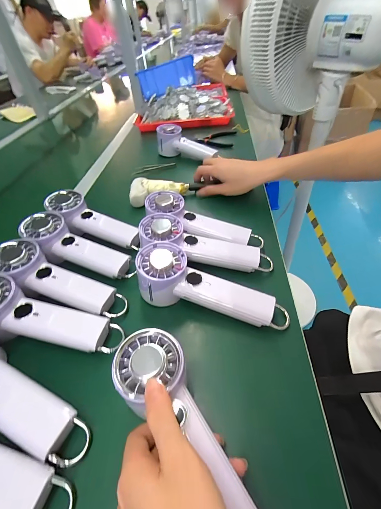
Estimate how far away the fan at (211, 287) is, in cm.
31.0
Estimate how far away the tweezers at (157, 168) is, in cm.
59.7
